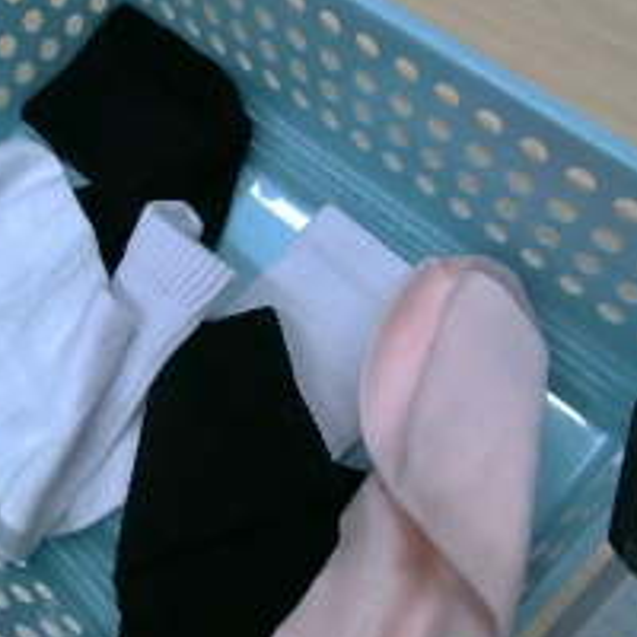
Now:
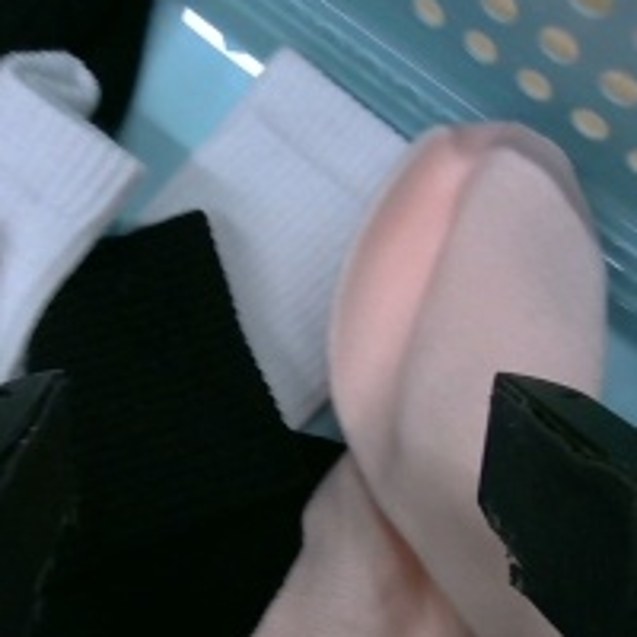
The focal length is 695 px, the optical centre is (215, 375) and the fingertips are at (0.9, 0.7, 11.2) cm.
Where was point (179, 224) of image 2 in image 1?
[257, 314]
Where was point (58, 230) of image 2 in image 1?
[179, 313]
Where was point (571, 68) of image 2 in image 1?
[517, 223]
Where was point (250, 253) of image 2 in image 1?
[303, 338]
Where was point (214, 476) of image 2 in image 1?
[278, 483]
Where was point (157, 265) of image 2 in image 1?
[243, 339]
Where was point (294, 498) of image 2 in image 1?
[333, 507]
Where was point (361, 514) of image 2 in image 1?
[381, 509]
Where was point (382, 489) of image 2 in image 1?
[396, 488]
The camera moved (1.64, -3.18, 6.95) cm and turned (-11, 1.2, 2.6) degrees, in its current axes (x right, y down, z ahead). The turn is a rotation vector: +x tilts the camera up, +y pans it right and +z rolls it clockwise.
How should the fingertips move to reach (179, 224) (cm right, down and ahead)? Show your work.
Match in image 1: (257, 314)
Lens distortion: small
Corrected for the turn = (257, 314) rotated by (11, -1.2, -2.6) degrees = (238, 174)
Shift in x = 238 − 179 = 59 px
Pixels from centre = 238 − 215 = 23 px
Depth = (focal length × move right − pixels from centre × move ahead) / shift = (695 × 1.64 − 23 × 6.95) / 59 = (1139.8 − 159.85) / 59 = 979.95 / 59 = 16.6 cm
Right of the camera = (x − centre x) × depth / focal length = (179 − 215) × 16.6 / 695 = -0.9 cm
Down from the camera = (y − centre y) × depth / focal length = (224 − 375) × 16.6 / 695 = -3.6 cm
From the fingertips = (right, down, depth) − fingertips = (-0.9, -3.6, 16.6) − (0.9, 0.7, 11.2) = (-1.8, -4.3, 5.4) cm
Between the fingers? no
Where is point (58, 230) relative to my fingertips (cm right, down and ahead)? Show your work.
Match in image 1: (179, 313)
Lens distortion: small
Corrected for the turn = (179, 313) rotated by (11, -1.2, -2.6) degrees = (157, 176)
Shift in x = 157 − 58 = 99 px
Pixels from centre = 157 − 215 = -58 px
Depth = (focal length × move right − pixels from centre × move ahead) / shift = (695 × 1.64 − (-58) × 6.95) / 99 = (1139.8 − (-403.1)) / 99 = 1542.9 / 99 = 15.6 cm
Right of the camera = (x − centre x) × depth / focal length = (58 − 215) × 15.6 / 695 = -3.5 cm
Down from the camera = (y − centre y) × depth / focal length = (230 − 375) × 15.6 / 695 = -3.3 cm
From the fingertips = (right, down, depth) − fingertips = (-3.5, -3.3, 15.6) − (0.9, 0.7, 11.2) = (-4.4, -4.0, 4.4) cm
Between the fingers? no
